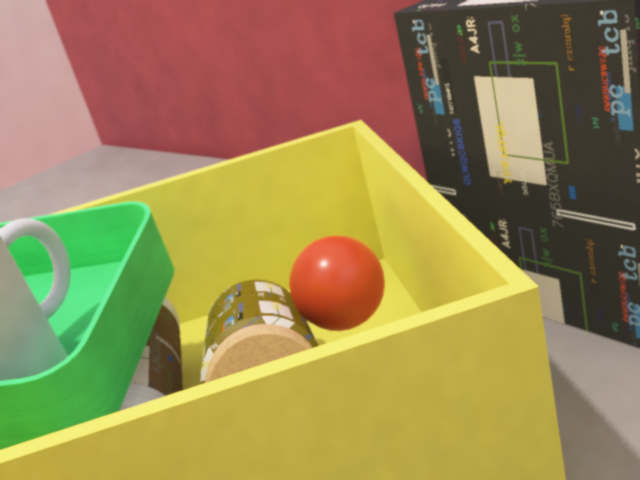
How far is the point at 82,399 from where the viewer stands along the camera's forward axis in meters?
0.36

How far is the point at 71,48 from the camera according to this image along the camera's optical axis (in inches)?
46.19

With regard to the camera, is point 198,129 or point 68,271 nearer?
point 68,271

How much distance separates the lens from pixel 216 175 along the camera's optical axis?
1.840 ft

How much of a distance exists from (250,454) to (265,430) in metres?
0.01

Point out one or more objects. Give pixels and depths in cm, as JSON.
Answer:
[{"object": "mug", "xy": [21, 309], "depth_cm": 38.2}]

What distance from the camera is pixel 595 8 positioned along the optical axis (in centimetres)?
36.4

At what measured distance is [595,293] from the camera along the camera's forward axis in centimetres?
44.7

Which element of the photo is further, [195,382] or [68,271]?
[195,382]

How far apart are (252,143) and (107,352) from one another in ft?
1.93

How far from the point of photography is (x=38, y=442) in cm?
29.2

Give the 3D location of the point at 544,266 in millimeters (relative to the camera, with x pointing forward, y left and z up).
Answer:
(471, -142, -17)

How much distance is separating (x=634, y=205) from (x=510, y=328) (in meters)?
0.14

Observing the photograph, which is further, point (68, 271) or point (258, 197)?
point (258, 197)

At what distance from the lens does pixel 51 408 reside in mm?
358

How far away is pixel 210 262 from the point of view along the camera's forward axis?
0.59 m

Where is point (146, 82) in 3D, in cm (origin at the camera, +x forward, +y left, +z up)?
(105.8, 24.8, 22.5)

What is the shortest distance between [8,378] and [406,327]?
211 mm
